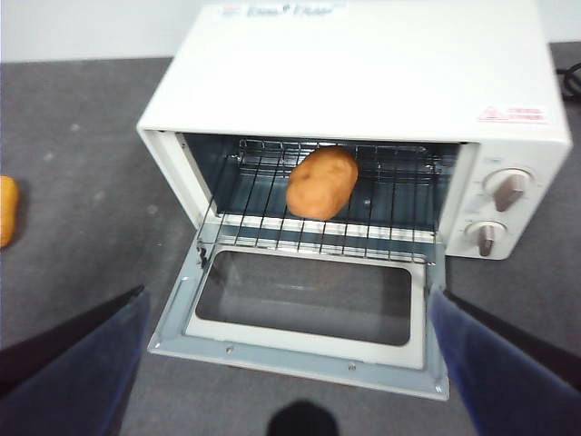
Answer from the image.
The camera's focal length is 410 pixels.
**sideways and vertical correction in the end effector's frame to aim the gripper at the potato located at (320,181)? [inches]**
right by 0.9 inches; down by 1.6 inches

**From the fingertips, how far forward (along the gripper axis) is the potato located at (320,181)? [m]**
0.272 meters

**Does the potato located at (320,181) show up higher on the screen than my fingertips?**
yes

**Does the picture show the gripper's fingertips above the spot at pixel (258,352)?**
yes

